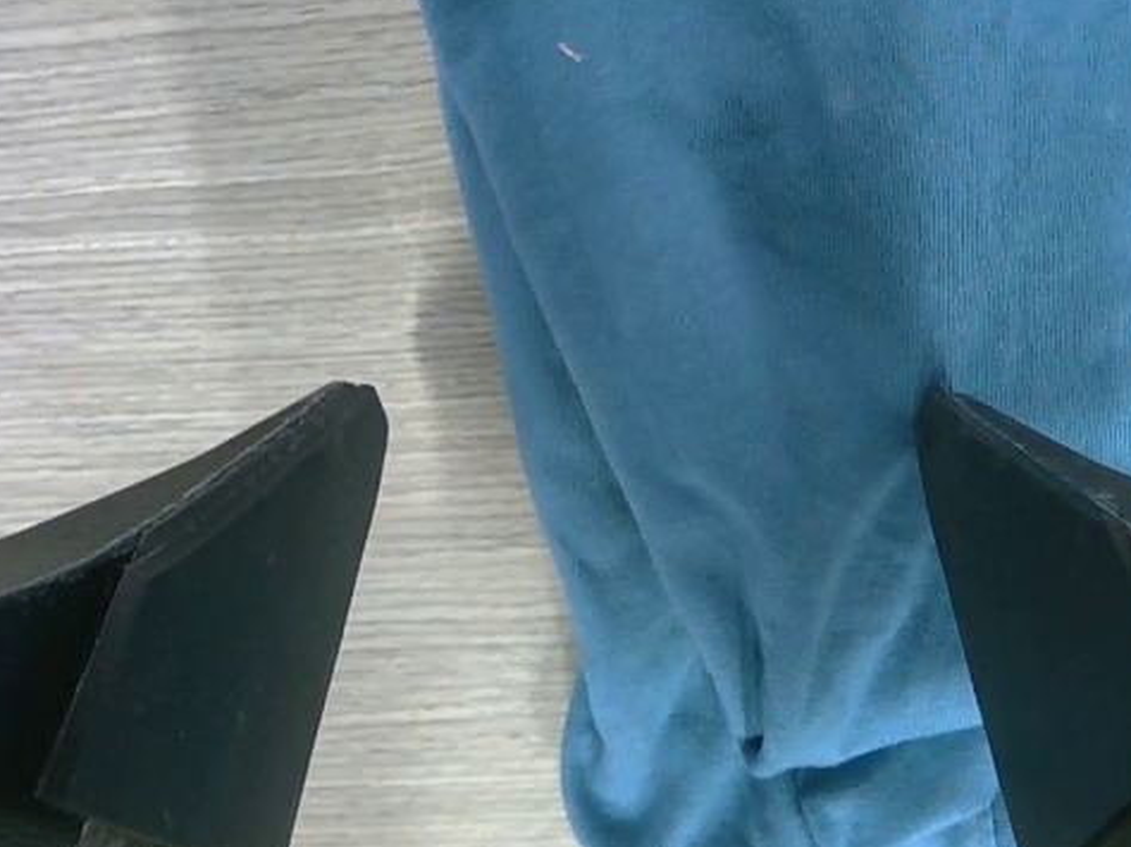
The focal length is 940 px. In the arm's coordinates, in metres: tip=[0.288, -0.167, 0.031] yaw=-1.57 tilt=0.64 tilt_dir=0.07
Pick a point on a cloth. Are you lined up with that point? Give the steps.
Cloth: pixel (888, 53)
Going straight down, the gripper lands at: (649, 410)
Offset right in the picture ≈ 0.034 m
Offset up in the picture ≈ 0.056 m
Picture right, in the arm's axes = (cos(yaw), sin(yaw)) = (cos(-1.57), sin(-1.57)) = (0.001, -1.000)
Picture up, in the arm's axes = (-sin(yaw), cos(yaw)) = (1.000, 0.001)
Move = offset right × picture right + offset up × picture up = 0.034 × (0.001, -1.000) + 0.056 × (1.000, 0.001) = (0.056, -0.034) m
Goal = tip + move = (0.288, -0.167) + (0.056, -0.034) = (0.344, -0.201) m
Length of the move = √(0.056² + (-0.034)²) = 0.066 m
Lined up (within 0.02 m)? 0.066 ≥ 0.02, so no
